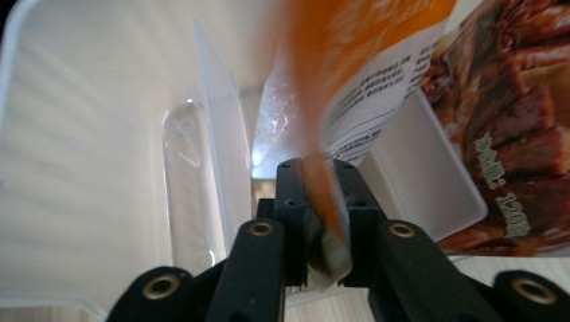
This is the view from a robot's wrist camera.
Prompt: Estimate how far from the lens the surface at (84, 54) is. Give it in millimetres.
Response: It's about 135 mm away.

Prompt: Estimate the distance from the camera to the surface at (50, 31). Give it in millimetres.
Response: Its depth is about 121 mm.

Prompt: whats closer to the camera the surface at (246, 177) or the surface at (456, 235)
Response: I'd say the surface at (456, 235).

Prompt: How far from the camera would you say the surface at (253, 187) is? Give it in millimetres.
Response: 169 mm or so.

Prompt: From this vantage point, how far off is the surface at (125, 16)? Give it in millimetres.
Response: Its depth is about 137 mm.

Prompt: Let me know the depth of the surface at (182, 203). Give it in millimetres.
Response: 174 mm or so.

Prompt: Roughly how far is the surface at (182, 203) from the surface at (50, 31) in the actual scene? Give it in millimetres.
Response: I'd say 102 mm.

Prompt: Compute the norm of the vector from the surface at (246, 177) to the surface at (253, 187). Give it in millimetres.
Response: Estimated: 9 mm.

